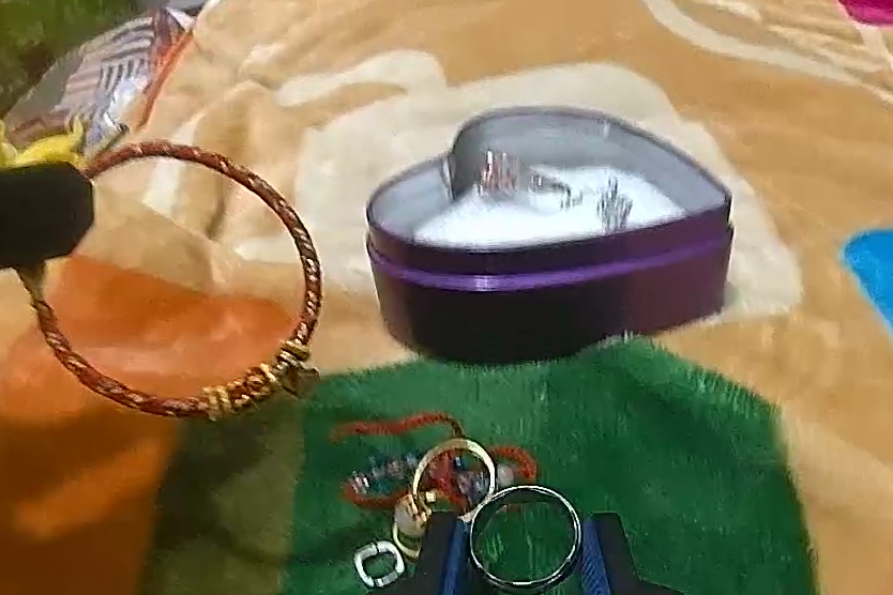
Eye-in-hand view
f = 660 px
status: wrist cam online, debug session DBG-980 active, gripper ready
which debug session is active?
DBG-980
Camera distance of the tin located at <551, 255>? In inches, please. Return JSON.
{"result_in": 6.2}
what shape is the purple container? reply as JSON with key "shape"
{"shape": "heart"}
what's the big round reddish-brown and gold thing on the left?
It looks like a bangle or bracelet.
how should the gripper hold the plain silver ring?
gently, by its outer edges
